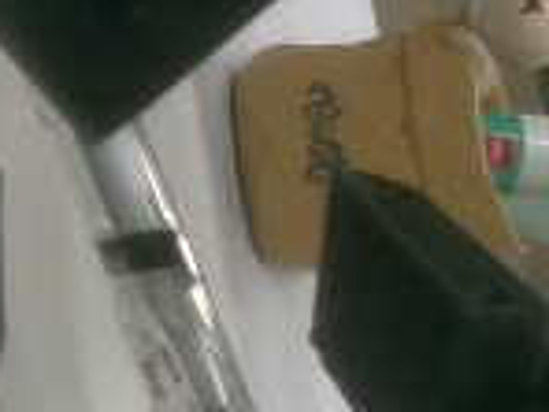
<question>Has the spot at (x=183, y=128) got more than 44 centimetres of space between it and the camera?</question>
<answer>no</answer>
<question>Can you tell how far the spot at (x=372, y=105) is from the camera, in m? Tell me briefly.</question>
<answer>The spot at (x=372, y=105) appears at a camera distance of 0.26 metres.</answer>
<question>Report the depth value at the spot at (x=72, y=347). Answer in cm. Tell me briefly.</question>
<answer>Seen from the camera, the spot at (x=72, y=347) lies at a depth of 18 centimetres.</answer>
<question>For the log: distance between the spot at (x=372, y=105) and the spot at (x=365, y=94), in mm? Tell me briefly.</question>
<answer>Taking depth into account, the spot at (x=372, y=105) and the spot at (x=365, y=94) are 5 millimetres apart.</answer>
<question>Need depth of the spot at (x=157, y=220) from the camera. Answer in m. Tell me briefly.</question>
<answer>In camera coordinates, the spot at (x=157, y=220) has a depth of 0.10 metres.</answer>
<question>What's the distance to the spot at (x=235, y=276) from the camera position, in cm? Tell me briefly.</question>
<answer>The spot at (x=235, y=276) lies at roughly 26 centimetres from the camera.</answer>
